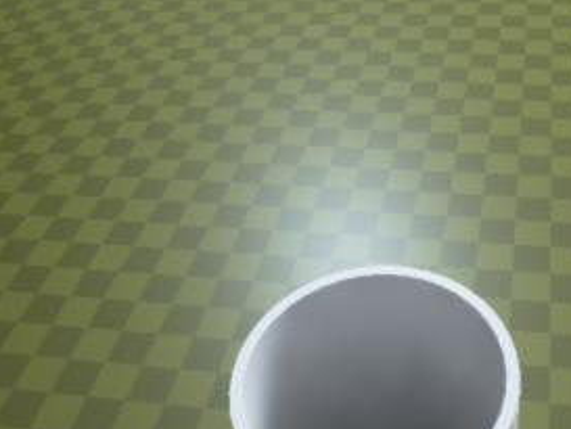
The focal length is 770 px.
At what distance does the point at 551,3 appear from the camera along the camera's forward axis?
1.639 feet

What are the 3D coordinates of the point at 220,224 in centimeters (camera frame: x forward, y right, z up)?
(39.0, -3.1, -0.5)

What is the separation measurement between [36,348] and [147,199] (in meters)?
0.096

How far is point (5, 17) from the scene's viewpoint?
598mm

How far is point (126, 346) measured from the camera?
0.343 m

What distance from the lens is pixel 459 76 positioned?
45.2 centimetres

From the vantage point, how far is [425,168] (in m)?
0.395

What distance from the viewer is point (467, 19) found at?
1.639 feet

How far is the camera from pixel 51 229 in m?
0.409

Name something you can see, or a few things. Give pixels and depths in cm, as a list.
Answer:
- mug (383,421): 25.5 cm

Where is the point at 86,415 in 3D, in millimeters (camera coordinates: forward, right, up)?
(320, -77, -79)

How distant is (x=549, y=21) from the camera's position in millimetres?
482
